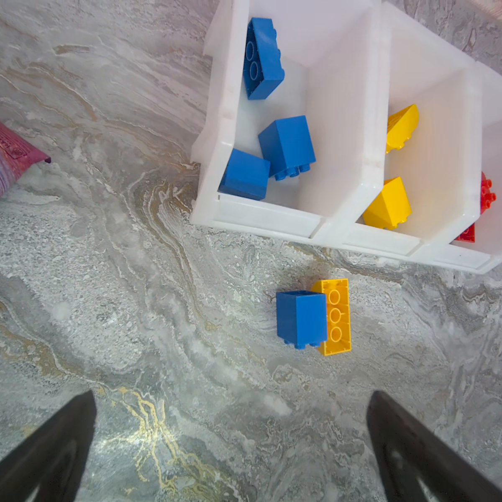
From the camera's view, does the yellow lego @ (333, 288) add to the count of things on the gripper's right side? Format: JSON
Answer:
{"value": "yes"}
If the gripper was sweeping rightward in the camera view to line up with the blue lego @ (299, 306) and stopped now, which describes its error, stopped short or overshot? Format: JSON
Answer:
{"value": "stopped short"}
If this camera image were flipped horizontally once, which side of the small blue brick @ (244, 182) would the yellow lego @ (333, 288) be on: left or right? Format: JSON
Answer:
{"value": "left"}
